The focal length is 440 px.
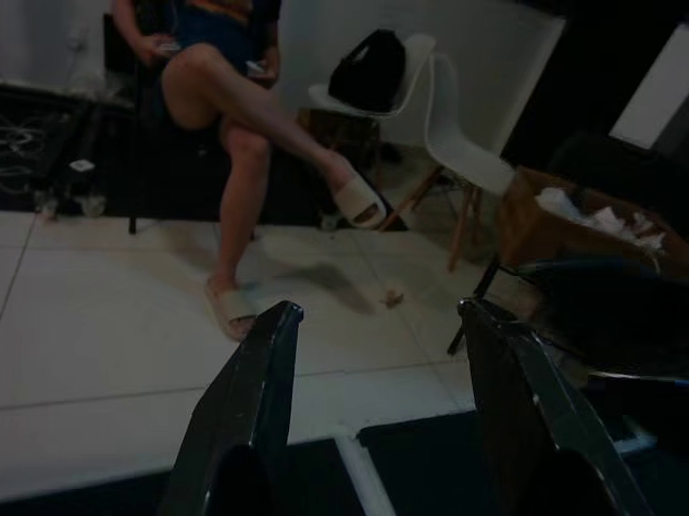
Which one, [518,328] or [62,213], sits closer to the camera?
[518,328]

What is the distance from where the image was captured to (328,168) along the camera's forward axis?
3.808ft

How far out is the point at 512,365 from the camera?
7.9cm

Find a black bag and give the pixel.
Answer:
(372, 71)

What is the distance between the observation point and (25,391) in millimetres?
892

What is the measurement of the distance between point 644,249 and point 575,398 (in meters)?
1.141

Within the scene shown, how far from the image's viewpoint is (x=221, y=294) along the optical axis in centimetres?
119.5

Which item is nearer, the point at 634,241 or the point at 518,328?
the point at 518,328

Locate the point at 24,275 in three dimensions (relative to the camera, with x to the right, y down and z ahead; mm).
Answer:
(-811, 44, 1127)

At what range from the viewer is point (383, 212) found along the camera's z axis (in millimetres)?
1179

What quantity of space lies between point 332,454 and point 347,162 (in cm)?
71.9

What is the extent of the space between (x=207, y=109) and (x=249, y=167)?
0.173 m

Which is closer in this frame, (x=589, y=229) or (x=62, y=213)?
(x=589, y=229)

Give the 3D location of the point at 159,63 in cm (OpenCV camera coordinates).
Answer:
(-50.2, -52.8, 120.2)

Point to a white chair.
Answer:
(453,118)

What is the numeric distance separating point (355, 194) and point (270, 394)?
1.101m

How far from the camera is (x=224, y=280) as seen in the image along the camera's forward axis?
1.210m

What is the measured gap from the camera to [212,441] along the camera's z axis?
0.067m

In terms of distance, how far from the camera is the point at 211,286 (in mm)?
1223
